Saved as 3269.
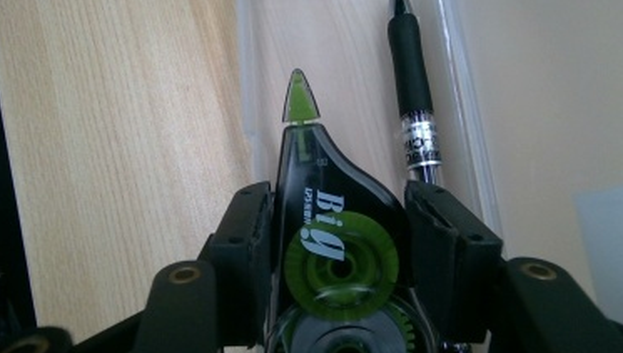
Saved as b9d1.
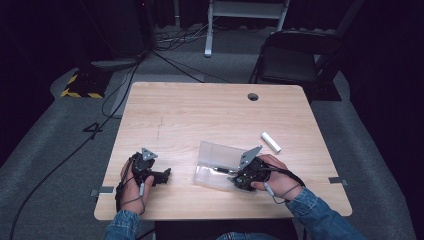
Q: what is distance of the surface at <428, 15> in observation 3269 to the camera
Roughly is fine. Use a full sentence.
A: Looking through the camera, the surface at <428, 15> in observation 3269 is about 147 mm away.
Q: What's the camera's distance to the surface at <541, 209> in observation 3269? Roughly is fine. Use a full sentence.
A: The surface at <541, 209> in observation 3269 lies at roughly 130 mm from the camera.
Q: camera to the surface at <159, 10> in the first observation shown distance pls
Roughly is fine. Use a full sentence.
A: The surface at <159, 10> in the first observation shown sits 149 mm from the camera.
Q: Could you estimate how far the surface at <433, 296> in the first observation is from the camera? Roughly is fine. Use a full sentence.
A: The surface at <433, 296> in the first observation is at a depth of 75 mm.
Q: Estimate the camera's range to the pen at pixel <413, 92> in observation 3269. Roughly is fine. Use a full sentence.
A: The pen at pixel <413, 92> in observation 3269 is at a depth of 129 mm.
